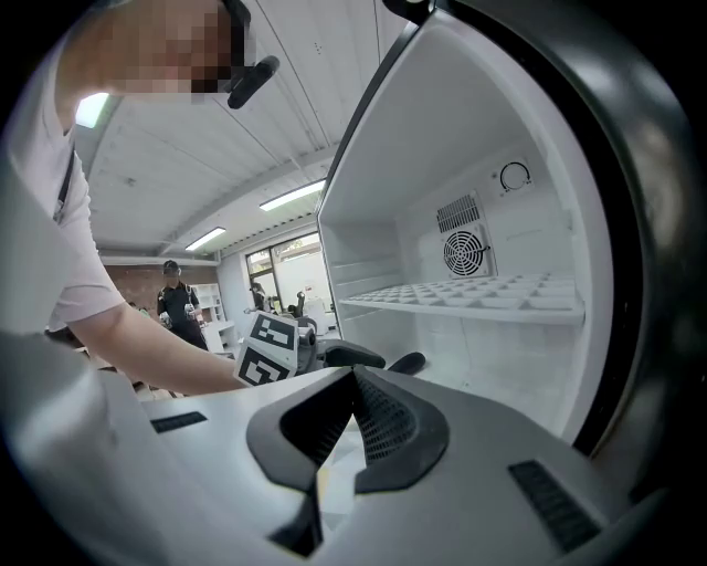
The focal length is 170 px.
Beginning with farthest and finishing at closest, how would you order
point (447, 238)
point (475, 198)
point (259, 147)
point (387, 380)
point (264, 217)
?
point (264, 217)
point (259, 147)
point (447, 238)
point (475, 198)
point (387, 380)

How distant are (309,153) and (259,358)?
2598mm

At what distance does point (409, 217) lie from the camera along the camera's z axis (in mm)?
379

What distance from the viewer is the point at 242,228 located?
3272 millimetres

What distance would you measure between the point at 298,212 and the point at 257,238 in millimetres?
1195

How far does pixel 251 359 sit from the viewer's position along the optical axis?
0.152 meters

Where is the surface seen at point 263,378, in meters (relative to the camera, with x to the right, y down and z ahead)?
(-0.101, 0.105, 0.155)

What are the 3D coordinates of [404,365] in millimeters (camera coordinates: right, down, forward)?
(113, 189, 350)

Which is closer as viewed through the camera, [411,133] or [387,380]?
[387,380]

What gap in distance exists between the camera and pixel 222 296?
12.268 feet

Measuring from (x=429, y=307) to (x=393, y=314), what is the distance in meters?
0.289

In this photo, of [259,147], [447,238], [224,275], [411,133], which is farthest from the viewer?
[224,275]

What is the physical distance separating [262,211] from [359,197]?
3489mm

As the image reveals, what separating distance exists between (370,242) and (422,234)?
4.86 inches

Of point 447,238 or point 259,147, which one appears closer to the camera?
point 447,238

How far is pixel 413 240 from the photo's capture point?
384 millimetres

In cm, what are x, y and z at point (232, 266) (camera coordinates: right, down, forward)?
(-310.5, -39.7, 367.1)

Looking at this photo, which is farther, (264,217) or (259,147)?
(264,217)

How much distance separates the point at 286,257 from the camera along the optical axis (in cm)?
364.8

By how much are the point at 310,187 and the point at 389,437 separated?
2.622 meters

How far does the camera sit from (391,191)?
0.918 feet

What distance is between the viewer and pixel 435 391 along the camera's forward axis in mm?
63

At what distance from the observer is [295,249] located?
142.78 inches
